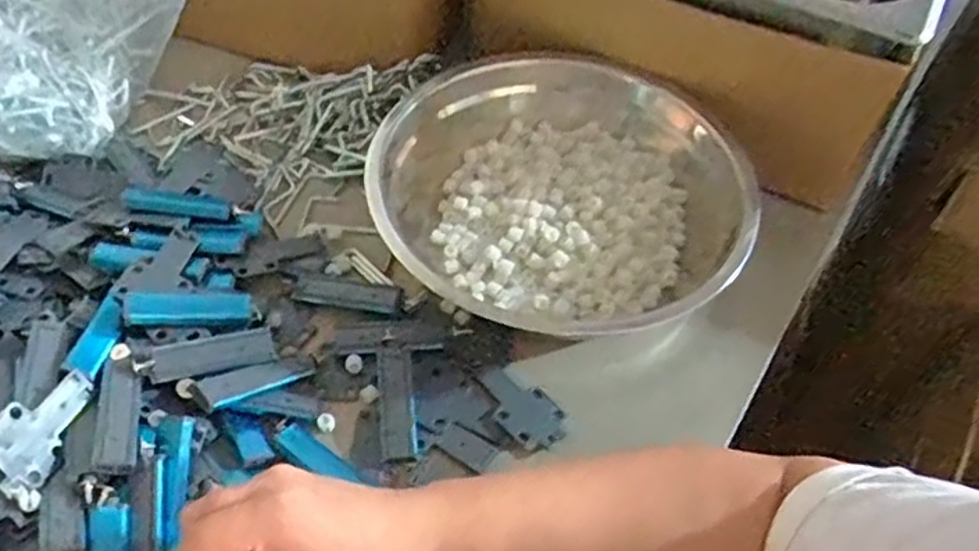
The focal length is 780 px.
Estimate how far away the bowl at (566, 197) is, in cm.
53.7
